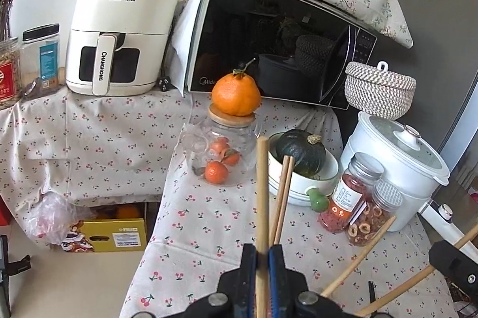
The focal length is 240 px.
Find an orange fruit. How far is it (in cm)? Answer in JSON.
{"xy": [235, 94], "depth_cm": 35.3}
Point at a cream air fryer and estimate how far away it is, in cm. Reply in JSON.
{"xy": [122, 22], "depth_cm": 31.3}
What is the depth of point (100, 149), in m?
0.438
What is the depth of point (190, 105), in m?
0.493
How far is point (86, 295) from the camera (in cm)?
45.7
